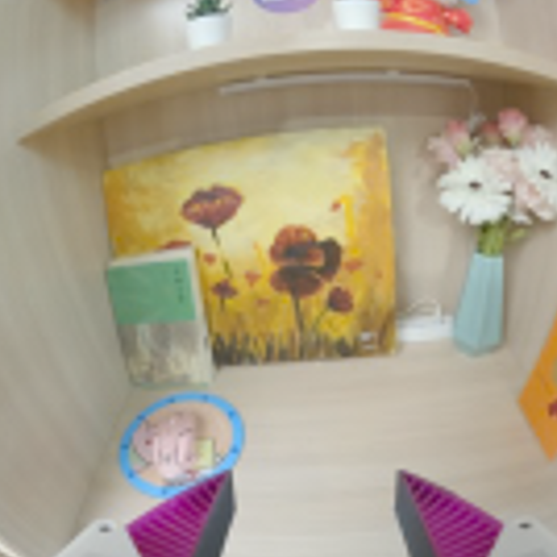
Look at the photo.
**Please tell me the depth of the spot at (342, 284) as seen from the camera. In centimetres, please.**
60.0 cm

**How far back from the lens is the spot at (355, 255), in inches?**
23.0 in

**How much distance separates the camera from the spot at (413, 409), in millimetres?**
511 mm

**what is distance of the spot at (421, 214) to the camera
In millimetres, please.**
625 mm

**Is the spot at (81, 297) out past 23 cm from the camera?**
yes

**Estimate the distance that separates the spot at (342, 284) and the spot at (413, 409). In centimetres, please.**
23.4 cm

